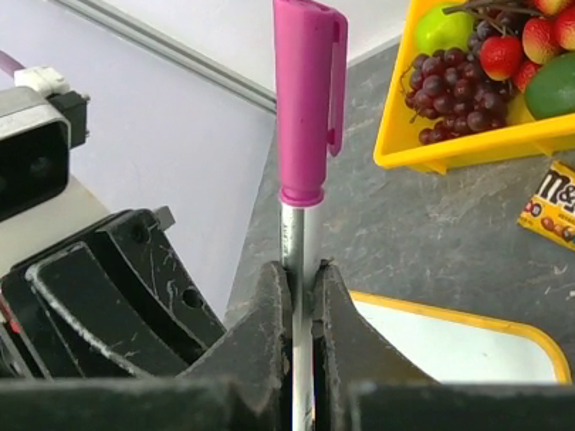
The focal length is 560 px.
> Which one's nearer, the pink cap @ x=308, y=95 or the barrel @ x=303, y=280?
pink cap
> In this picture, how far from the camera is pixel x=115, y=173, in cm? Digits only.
91.8
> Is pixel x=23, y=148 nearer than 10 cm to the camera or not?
No
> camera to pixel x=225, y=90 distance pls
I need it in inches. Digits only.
40.9
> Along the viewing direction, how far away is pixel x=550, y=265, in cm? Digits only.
44.9
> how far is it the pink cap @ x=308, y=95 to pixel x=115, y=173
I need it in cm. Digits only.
85.5
